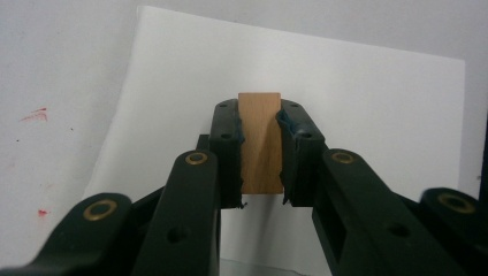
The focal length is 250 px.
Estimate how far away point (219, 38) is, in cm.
11.4
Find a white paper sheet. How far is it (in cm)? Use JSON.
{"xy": [380, 94], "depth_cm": 11.1}
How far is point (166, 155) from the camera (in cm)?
10.7
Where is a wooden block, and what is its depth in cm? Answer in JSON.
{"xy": [259, 105], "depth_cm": 9.8}
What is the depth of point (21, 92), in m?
0.112
